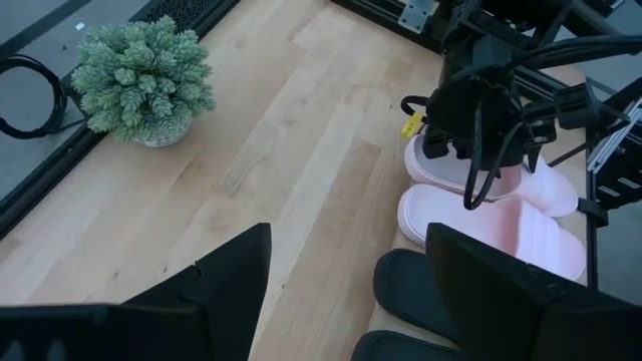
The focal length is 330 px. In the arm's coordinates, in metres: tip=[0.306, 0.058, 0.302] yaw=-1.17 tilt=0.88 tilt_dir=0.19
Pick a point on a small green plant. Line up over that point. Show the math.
Small green plant: at (143, 81)
Where the gripper would land: (270, 326)
Error right in the image ≈ -0.159 m
Error up in the image ≈ 0.218 m
Image right, in the arm's axes = (cos(yaw), sin(yaw)) = (cos(-1.17), sin(-1.17)) = (0.390, -0.921)
Image up, in the arm's axes = (-sin(yaw), cos(yaw)) = (0.921, 0.390)
Move = error right * image right + error up * image up = -0.159 * (0.390, -0.921) + 0.218 * (0.921, 0.390) = (0.139, 0.231) m
New position = tip + move = (0.306, 0.058) + (0.139, 0.231) = (0.445, 0.289) m
Length of the move = sqrt(0.139^2 + 0.231^2) = 0.270 m
Lined up to begin with (within 0.02 m)? 0.270 >= 0.02, so no
